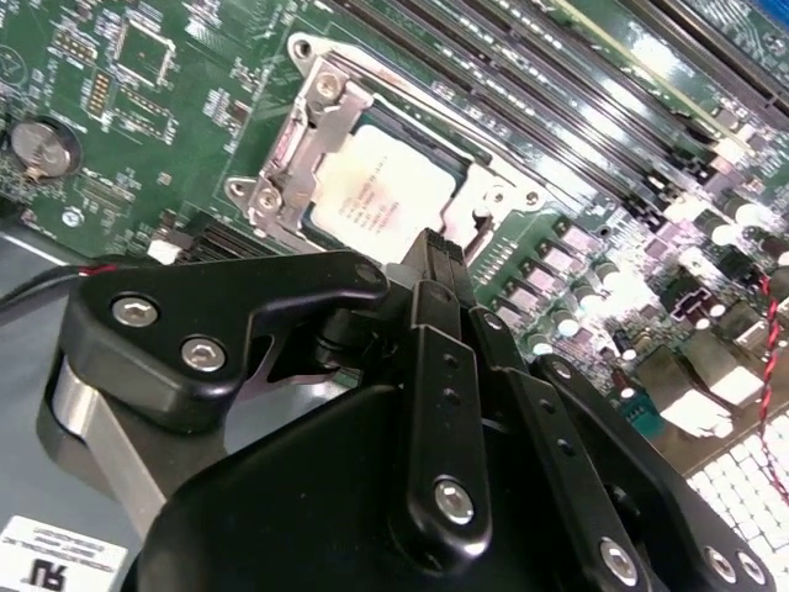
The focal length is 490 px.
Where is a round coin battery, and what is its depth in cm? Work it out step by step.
Pixel: (38, 146)
Edge pixels: (36, 116), (54, 179)
Apparent span = √((54 − 36)² + (179 − 116)²) = 66 px
Real span ≈ 2.2 cm
Distance = focal length × real span / apparent span = 490 × 2.2 / 66 = 16.3 cm
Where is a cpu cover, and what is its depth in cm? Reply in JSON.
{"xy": [308, 135], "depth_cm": 16.5}
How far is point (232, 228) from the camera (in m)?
0.191
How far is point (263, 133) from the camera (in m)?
0.171
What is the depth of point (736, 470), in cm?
18.3
